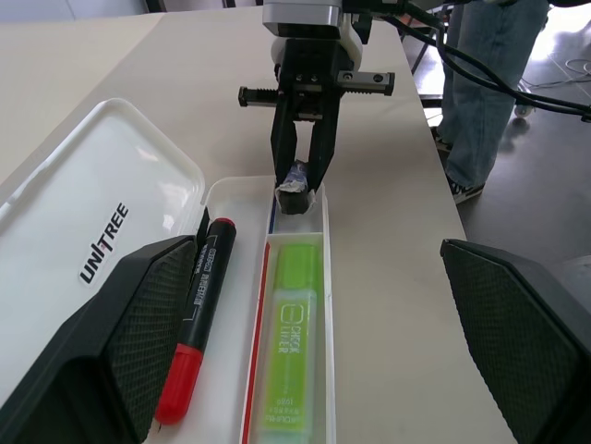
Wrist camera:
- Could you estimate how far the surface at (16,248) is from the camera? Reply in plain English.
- I'd say 6.6in.
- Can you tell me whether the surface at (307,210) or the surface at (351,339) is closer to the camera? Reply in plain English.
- That's the surface at (351,339).
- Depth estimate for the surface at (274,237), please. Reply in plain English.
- It's about 10.3in away.
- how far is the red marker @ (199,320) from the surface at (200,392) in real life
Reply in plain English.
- It's about 1.6in.
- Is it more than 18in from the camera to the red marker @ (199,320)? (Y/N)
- N
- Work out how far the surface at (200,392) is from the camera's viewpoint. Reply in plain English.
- 7.9in.
